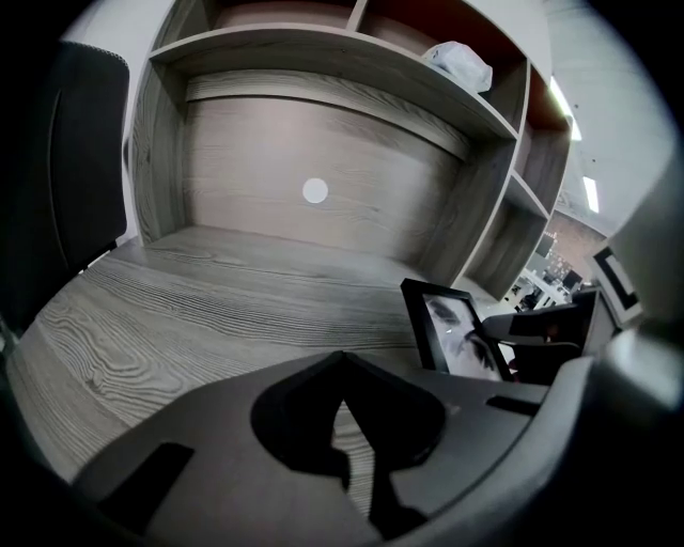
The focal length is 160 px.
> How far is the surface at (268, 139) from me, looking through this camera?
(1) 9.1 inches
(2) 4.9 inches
1
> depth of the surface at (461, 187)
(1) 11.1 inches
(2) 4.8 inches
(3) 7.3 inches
1
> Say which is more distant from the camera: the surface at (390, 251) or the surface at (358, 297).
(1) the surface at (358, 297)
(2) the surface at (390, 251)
2
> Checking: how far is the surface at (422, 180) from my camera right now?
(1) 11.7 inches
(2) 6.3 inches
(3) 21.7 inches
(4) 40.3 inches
1
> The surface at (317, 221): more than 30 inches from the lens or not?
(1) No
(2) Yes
1
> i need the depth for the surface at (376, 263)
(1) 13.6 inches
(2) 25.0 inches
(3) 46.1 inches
1
